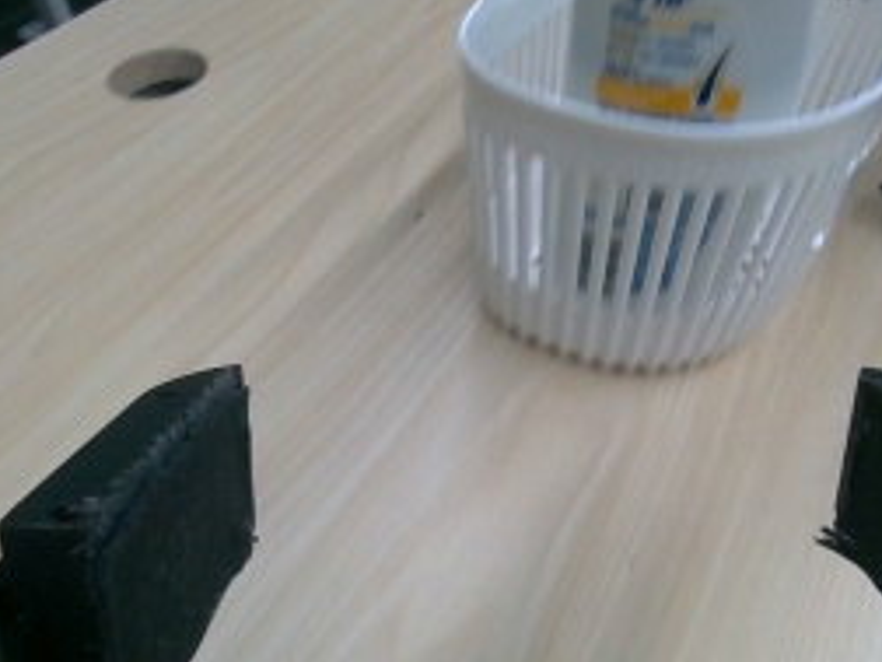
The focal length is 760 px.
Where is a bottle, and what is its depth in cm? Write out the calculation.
Pixel: (694, 8)
Edge pixels: (572, 29), (810, 29)
Size in the image = 810 - 572 = 238 px
Physical size ≈ 5.5 cm
Depth = focal length × physical size / size in the image = 760 × 5.5 / 238 = 17.6 cm
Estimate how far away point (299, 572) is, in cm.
21.5
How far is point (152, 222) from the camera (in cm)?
31.0
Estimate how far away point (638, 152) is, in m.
0.185
